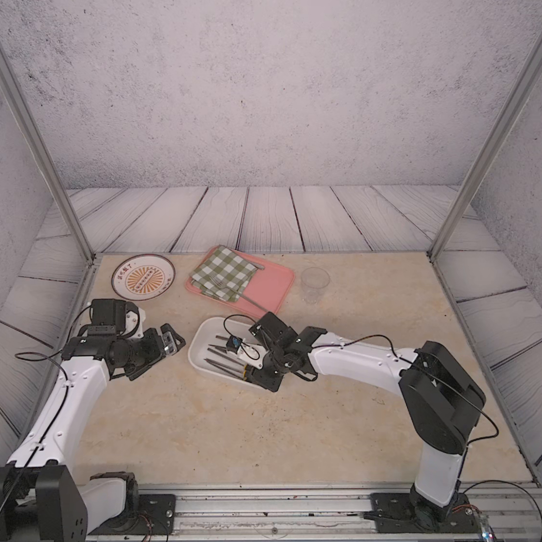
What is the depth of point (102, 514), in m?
0.562
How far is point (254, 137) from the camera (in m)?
0.969
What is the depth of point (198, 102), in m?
0.900
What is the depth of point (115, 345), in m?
0.604
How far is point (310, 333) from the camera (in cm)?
67.7
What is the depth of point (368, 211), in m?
1.153
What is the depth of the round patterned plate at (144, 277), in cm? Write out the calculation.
Opposite edges: (112, 277), (175, 277)
True span ~ 20.2 cm
Apparent span = 175 - 112 = 63 px
Focal length ~ 370 px
Depth = focal length * true span / apparent span = 370 * 20.2 / 63 = 118.6 cm
